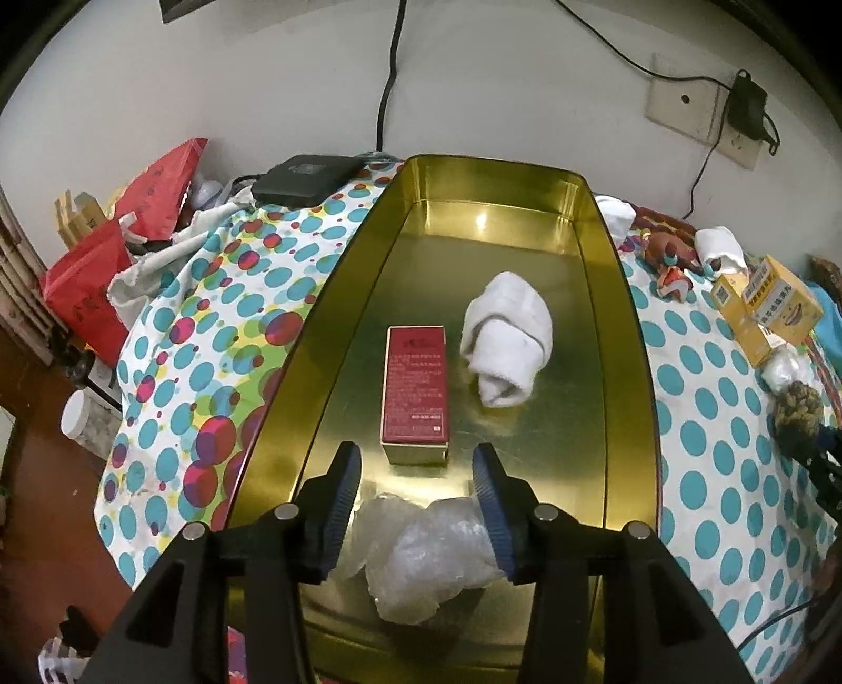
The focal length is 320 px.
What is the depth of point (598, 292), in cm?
18.5
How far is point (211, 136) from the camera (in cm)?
33.0
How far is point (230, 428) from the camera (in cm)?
17.2
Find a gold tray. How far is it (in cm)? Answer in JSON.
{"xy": [454, 222], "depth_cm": 25.7}
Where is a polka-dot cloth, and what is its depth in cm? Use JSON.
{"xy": [203, 357], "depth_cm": 20.5}
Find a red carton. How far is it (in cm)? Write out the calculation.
Location: (413, 416)
Edge pixels: (382, 395), (447, 395)
Apparent span = 447 - 382 = 65 px
Real span ≈ 2.7 cm
Depth = focal length * real span / apparent span = 320 * 2.7 / 65 = 13.3 cm
